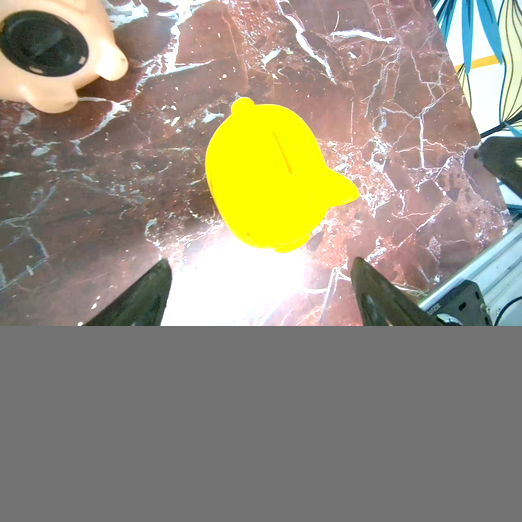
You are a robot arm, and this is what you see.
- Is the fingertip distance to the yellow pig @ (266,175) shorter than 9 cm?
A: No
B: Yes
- B
